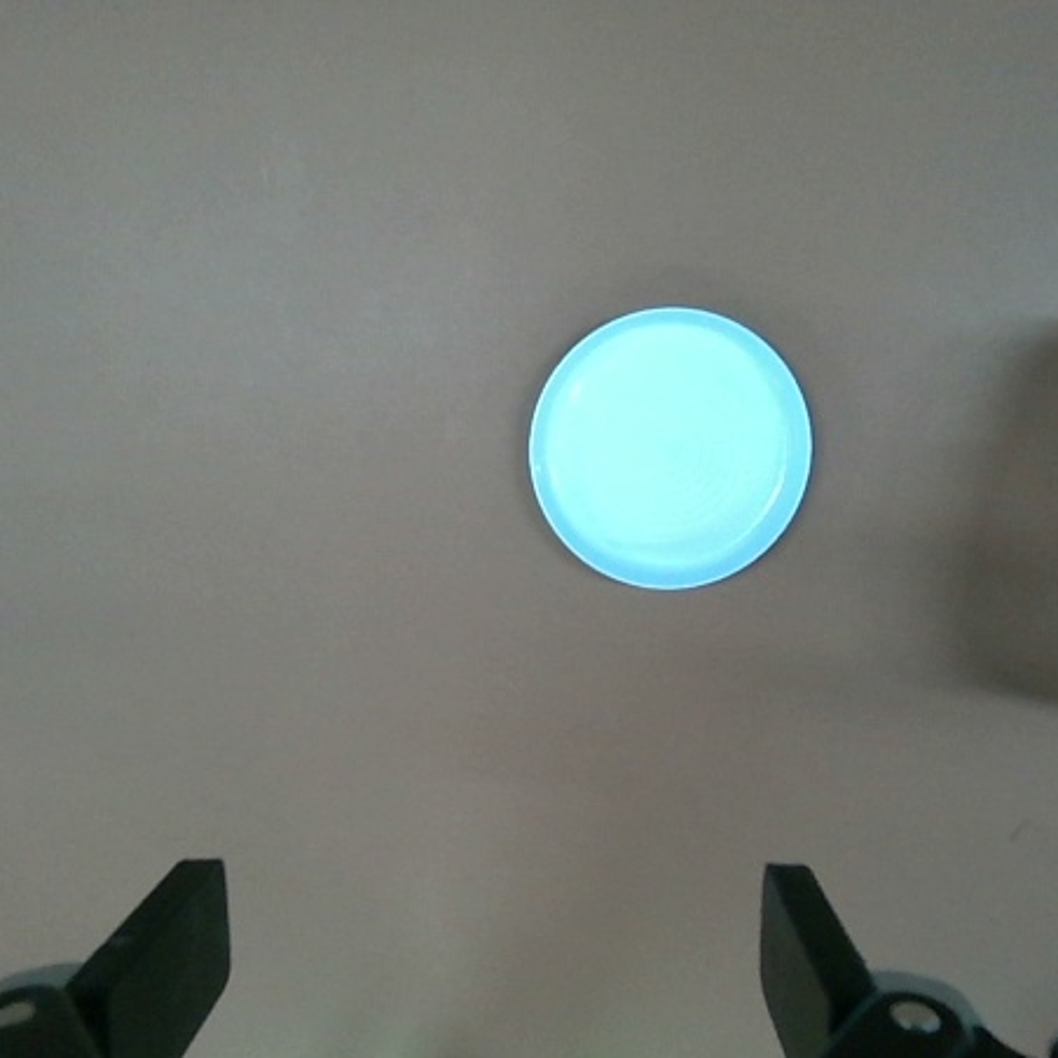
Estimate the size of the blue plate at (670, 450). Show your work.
True span ≈ 18.6 cm
Edges: (530, 449), (811, 449)
Span in the image = 811 − 530 = 281 px
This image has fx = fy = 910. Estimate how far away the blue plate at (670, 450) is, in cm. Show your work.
Depth = focal length × true span / span in the image = 910 × 18.6 / 281 = 60.2 cm
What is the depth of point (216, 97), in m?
0.598
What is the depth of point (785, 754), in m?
0.649
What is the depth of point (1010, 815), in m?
0.644
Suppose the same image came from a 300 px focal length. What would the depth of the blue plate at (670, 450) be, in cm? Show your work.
Depth = focal length × true span / span in the image = 300 × 18.6 / 281 = 19.9 cm
